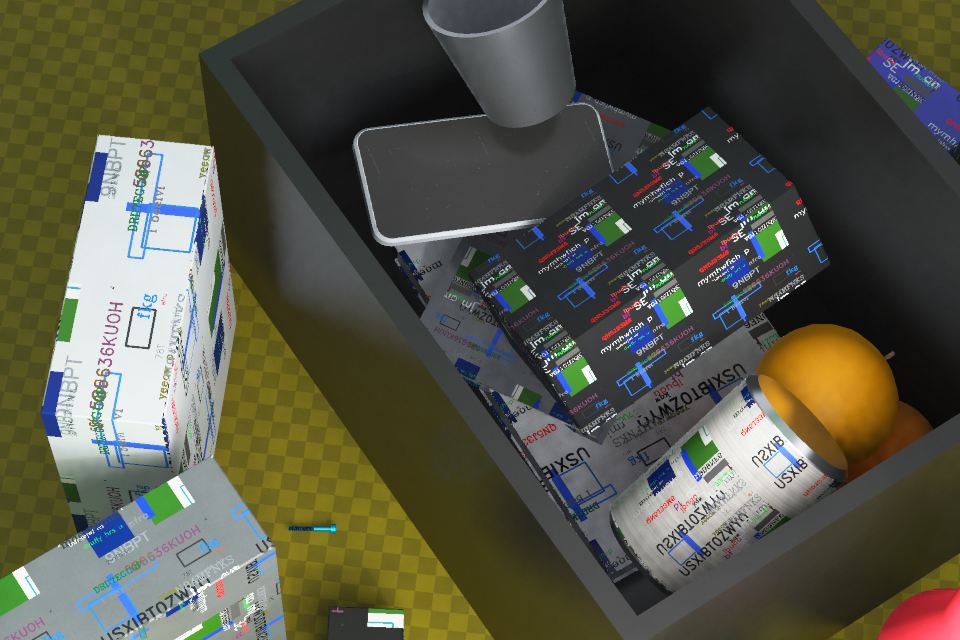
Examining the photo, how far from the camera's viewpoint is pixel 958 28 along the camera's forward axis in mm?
1580

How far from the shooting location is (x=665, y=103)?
1534 mm

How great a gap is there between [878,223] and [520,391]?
227 mm

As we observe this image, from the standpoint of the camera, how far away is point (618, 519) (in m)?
1.266

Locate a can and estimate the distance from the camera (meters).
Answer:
(726, 484), 1.235 meters

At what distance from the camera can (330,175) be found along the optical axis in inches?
57.35

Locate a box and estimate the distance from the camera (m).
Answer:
(650, 268), 1.275 m

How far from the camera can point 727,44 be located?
1.413 meters

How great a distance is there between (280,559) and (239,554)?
19.7cm

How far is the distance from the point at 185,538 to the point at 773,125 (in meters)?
0.441

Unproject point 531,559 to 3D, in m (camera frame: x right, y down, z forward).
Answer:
(0.026, 0.120, 1.216)

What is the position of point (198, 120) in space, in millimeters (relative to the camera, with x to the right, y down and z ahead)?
(-178, -126, 1531)

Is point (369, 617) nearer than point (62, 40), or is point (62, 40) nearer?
point (369, 617)

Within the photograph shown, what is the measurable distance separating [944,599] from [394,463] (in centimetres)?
35.3

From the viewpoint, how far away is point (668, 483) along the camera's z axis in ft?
4.110

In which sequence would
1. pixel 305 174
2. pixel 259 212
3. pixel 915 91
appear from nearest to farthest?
pixel 305 174 < pixel 259 212 < pixel 915 91

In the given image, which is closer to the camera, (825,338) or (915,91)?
(825,338)

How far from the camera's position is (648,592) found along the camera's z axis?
4.552 ft

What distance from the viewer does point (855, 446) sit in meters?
1.302
